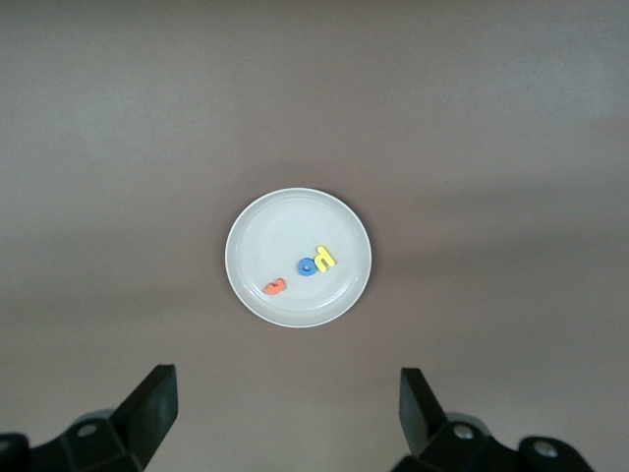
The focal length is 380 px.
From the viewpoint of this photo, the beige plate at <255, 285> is 54.4 cm away.
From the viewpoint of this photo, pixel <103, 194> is 52.0 cm away.
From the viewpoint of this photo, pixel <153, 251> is 54.0 cm away.
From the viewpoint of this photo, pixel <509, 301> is 55.3 cm away.
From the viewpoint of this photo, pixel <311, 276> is 54.4 cm away.
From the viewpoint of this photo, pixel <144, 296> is 55.7 cm away.
